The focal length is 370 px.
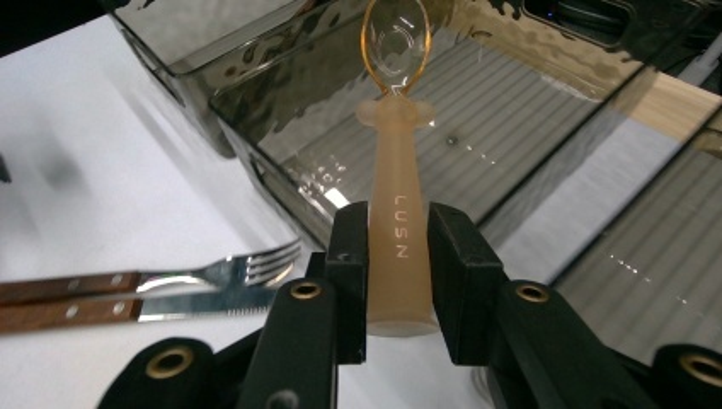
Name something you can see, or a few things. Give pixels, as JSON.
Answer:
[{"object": "spoon", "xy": [397, 205]}]

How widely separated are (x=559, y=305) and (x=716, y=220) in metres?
0.238

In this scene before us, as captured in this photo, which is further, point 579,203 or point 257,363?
point 579,203

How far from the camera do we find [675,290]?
0.654ft

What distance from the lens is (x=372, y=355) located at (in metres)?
0.194

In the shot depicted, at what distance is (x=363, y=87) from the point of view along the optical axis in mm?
286

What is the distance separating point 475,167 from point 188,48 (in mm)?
292

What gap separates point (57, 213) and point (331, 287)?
0.949 feet

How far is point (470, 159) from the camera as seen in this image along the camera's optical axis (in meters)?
0.260

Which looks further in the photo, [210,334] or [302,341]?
[210,334]

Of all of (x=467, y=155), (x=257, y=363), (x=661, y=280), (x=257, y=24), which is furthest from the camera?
(x=257, y=24)

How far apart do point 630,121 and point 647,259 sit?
114mm

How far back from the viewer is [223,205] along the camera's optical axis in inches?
10.09

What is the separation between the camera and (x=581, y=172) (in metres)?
0.248

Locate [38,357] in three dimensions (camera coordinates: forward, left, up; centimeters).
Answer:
(20.8, 18.3, -8.6)

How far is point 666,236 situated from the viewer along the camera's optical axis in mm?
217

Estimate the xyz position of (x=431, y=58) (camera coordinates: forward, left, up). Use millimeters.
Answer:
(324, -62, 128)

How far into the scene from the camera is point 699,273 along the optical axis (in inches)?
8.01
